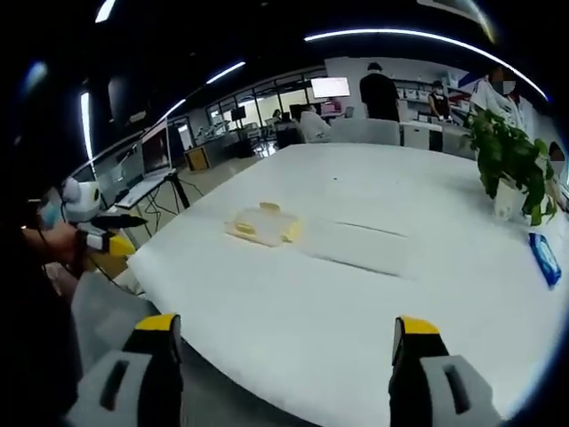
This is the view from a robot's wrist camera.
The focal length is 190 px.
closest between the surface at (276, 113) and the surface at (292, 81)	the surface at (292, 81)
lens-to-surface at (405, 154) distance	0.727 metres
estimated depth of the container at (264, 225)	0.442 metres
